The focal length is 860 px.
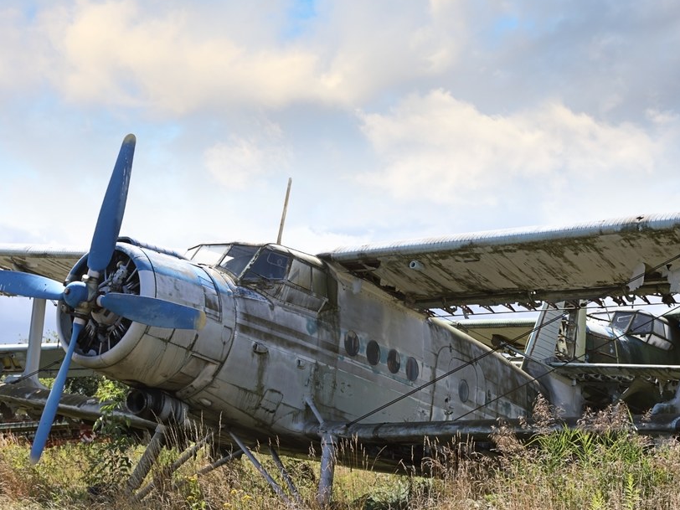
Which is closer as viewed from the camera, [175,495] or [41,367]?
[175,495]

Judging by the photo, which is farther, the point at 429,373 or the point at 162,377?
the point at 429,373

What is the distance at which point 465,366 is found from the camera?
11.7 meters

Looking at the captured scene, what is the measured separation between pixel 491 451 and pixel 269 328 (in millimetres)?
2965

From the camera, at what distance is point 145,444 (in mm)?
11299

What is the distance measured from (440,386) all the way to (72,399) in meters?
5.11

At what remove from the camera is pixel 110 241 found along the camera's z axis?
8776mm

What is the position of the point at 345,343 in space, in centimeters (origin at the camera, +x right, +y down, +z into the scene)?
(7, 111, 1077)

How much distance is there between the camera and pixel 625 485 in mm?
7330

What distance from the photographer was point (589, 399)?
15239mm

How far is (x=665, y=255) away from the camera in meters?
10.0

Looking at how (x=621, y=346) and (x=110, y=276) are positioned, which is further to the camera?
(x=621, y=346)

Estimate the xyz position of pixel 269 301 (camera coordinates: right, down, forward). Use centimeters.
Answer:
(-82, 54, 994)

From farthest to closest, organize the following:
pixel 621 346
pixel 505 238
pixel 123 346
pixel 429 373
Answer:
pixel 621 346
pixel 429 373
pixel 505 238
pixel 123 346

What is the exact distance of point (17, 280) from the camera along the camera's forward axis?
31.4 ft

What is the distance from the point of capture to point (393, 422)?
10.8m

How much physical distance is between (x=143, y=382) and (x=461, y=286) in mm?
4511

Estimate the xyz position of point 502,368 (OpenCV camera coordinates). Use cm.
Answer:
(256, 179, 1359)

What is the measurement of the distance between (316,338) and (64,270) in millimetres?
5676

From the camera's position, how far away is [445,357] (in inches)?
484

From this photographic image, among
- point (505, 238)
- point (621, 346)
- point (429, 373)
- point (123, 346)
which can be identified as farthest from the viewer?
point (621, 346)

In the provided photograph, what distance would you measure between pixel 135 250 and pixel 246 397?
208 cm

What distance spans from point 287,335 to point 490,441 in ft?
8.56
